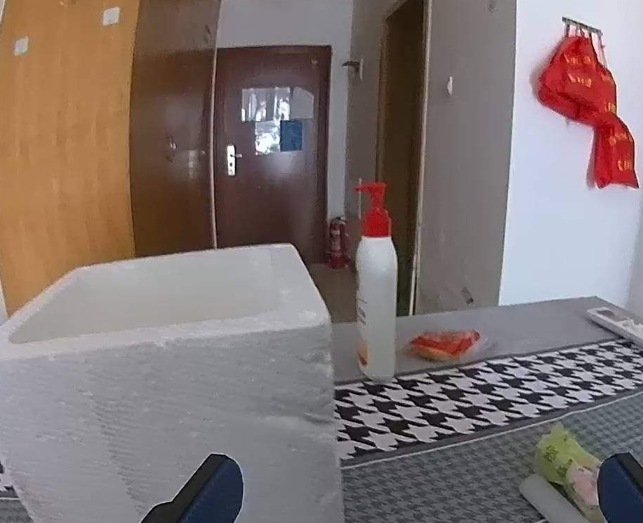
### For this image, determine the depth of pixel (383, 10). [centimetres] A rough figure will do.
269 centimetres.

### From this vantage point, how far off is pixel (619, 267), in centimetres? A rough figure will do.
153 centimetres.

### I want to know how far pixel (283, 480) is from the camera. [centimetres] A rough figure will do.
18 centimetres.

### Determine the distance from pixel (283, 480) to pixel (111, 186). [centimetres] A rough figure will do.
134 centimetres.

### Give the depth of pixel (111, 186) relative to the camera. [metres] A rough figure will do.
1.28 metres.

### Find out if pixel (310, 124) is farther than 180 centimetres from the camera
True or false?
True.

